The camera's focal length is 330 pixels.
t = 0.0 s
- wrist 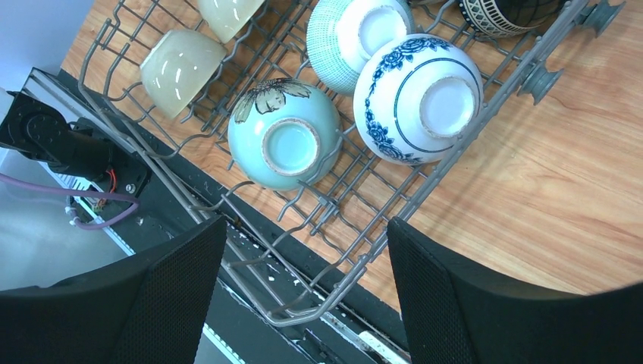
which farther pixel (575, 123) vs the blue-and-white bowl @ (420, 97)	pixel (575, 123)
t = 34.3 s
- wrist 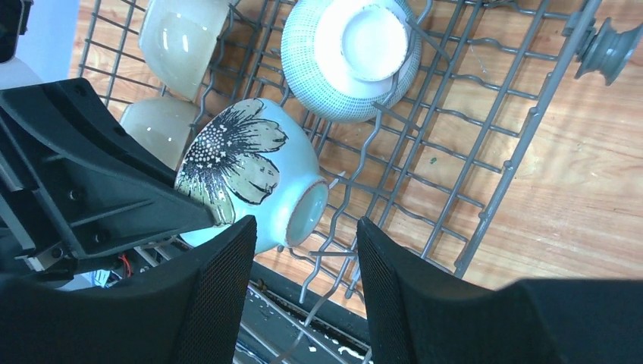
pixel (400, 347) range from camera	68 mm
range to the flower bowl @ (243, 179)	189 mm
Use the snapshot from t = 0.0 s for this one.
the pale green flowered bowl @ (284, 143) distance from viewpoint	290 mm
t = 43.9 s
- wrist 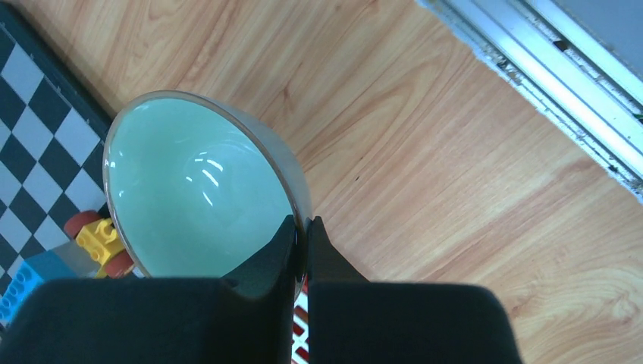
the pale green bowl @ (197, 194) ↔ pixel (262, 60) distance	115 mm
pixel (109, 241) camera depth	261 mm
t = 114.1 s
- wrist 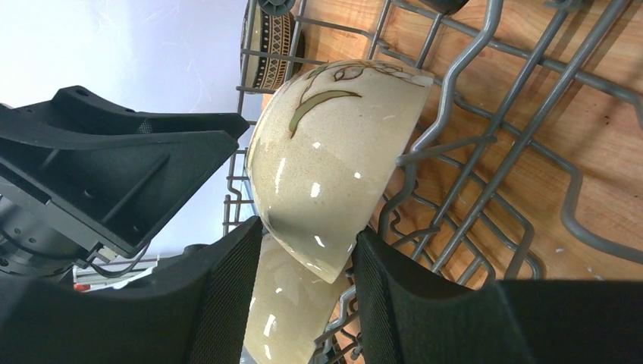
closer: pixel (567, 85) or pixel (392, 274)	pixel (392, 274)
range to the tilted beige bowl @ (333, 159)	121 mm
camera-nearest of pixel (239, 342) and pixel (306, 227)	pixel (239, 342)
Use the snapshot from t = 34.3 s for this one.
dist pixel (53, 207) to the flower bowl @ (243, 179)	107 mm
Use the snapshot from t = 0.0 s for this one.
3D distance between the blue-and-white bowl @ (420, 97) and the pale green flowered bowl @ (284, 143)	119 mm
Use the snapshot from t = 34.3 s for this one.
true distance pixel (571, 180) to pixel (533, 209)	31 mm
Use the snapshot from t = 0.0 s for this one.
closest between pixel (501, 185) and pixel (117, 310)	pixel (117, 310)
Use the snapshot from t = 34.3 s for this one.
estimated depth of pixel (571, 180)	228 mm
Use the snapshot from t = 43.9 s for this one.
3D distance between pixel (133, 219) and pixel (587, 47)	285 mm
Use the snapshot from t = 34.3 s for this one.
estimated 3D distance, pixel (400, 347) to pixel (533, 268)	222 mm
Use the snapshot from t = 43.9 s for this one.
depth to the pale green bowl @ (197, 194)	181 mm
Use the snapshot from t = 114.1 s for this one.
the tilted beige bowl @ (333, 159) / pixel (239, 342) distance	70 mm
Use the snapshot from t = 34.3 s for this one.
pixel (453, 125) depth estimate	265 mm
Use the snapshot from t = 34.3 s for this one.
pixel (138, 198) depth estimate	189 mm
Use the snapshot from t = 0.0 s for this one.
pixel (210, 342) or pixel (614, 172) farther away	pixel (210, 342)
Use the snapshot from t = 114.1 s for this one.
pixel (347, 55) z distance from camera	290 mm
